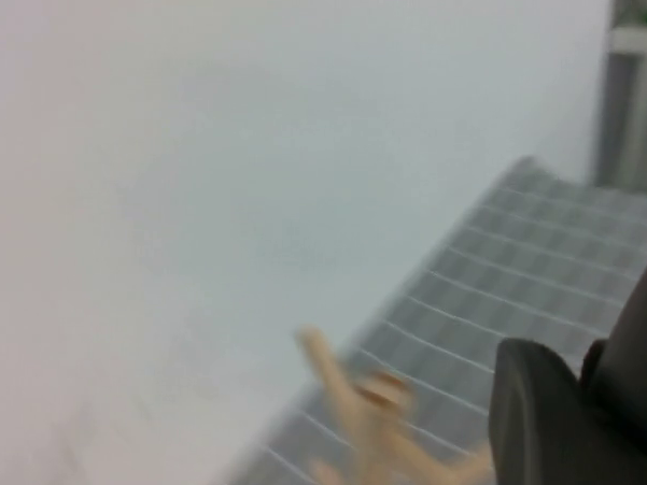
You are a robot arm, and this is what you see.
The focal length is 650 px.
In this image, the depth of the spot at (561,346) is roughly 25 inches.
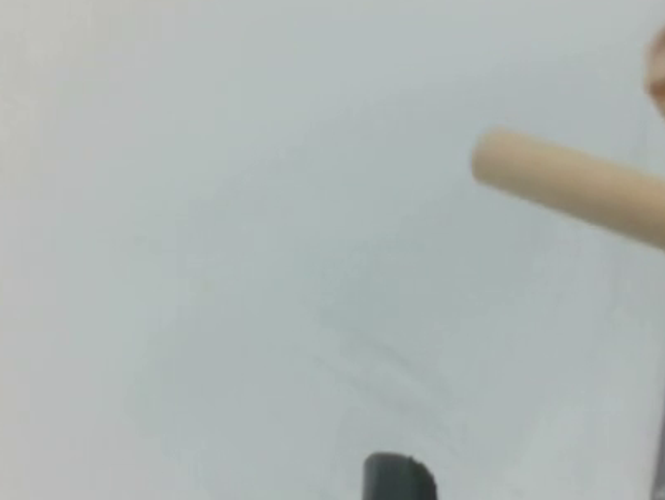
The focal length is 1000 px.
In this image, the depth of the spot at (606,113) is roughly 20 inches.
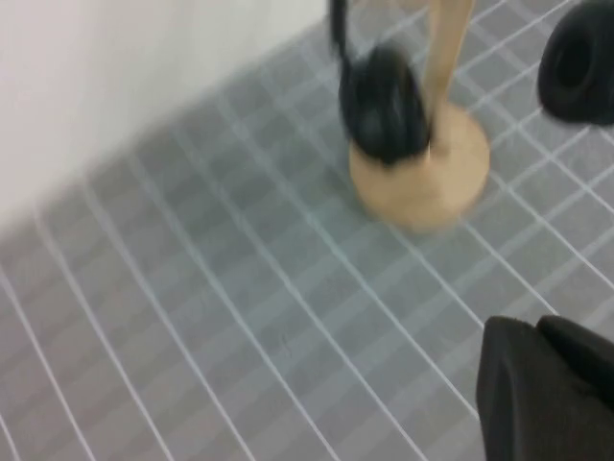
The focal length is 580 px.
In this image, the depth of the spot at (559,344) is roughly 4 inches.
